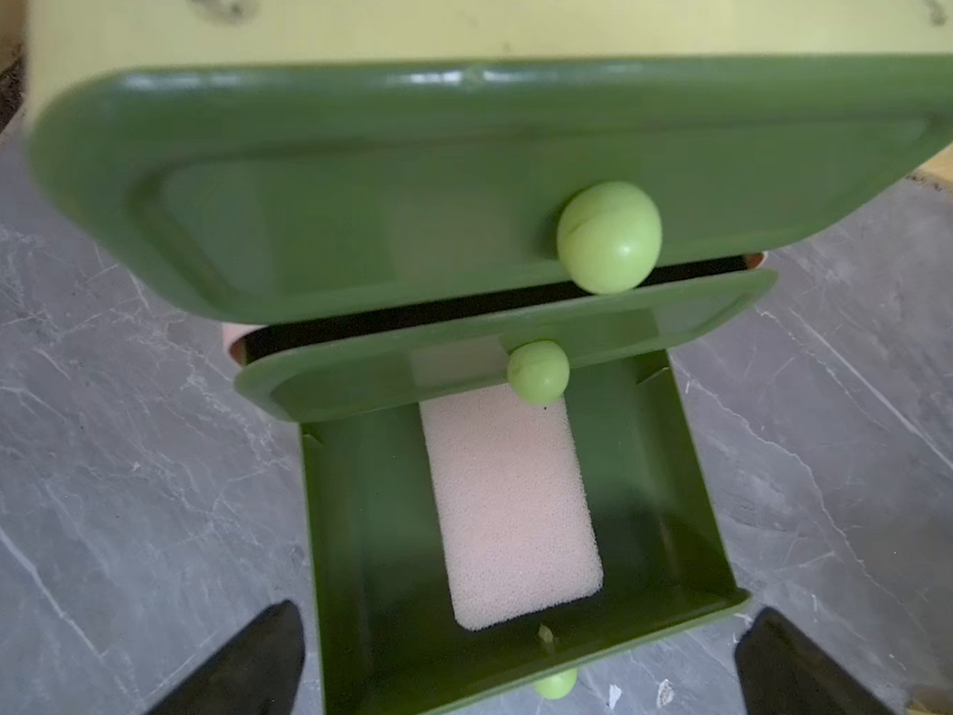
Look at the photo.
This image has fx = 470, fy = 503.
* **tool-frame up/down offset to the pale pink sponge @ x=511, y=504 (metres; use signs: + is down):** 0.06
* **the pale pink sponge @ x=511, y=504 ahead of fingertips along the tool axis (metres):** 0.10
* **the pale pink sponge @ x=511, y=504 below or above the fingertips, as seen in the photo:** above
